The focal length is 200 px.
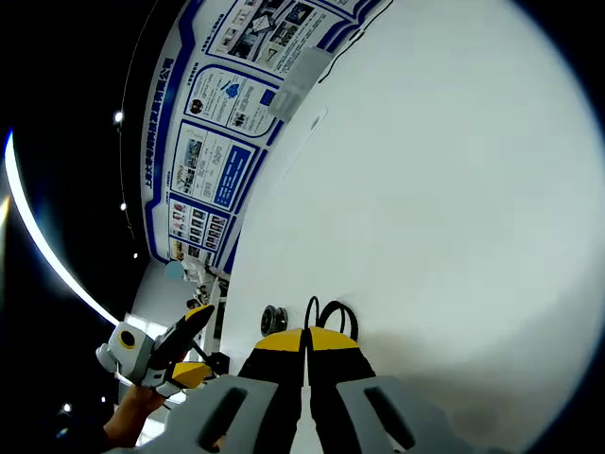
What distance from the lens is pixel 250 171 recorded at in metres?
2.404

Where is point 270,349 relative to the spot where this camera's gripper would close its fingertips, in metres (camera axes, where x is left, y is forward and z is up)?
(0.020, -0.049, 0.011)

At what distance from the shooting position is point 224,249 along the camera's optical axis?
350.5cm

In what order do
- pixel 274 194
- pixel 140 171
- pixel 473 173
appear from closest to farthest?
pixel 473 173
pixel 274 194
pixel 140 171

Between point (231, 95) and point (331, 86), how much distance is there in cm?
180.6

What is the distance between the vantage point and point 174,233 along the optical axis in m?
3.125

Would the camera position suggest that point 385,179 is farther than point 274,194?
No

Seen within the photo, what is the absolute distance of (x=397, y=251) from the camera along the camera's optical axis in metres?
0.117

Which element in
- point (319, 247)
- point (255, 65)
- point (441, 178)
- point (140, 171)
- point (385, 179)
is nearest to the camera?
point (441, 178)

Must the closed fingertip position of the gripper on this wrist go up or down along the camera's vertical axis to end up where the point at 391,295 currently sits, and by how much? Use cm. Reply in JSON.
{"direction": "up", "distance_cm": 2.5}

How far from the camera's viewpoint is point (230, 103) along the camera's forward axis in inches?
67.06

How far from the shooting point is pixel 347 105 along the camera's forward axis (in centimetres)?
28.3

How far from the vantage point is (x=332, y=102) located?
370 millimetres

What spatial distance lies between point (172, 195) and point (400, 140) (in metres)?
3.238

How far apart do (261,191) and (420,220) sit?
30.58 inches

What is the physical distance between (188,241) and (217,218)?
0.967 metres

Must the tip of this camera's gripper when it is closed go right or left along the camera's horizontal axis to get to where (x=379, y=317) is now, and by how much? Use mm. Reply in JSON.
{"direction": "right", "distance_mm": 41}

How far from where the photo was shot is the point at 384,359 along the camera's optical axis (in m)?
0.093

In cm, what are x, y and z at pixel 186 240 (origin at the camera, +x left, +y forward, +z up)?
(224.6, 328.3, -12.0)

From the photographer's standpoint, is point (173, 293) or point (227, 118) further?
point (173, 293)

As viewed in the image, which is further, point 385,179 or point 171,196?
point 171,196

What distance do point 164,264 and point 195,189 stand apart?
2554 mm

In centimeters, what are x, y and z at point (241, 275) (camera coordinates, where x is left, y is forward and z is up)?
(19.9, 58.5, -12.7)

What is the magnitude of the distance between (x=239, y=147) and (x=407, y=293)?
2.448 meters

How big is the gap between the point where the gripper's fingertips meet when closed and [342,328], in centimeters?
2.3

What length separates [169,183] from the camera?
7.758 ft

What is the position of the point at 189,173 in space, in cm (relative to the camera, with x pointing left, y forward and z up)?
(159.0, 230.4, 82.7)
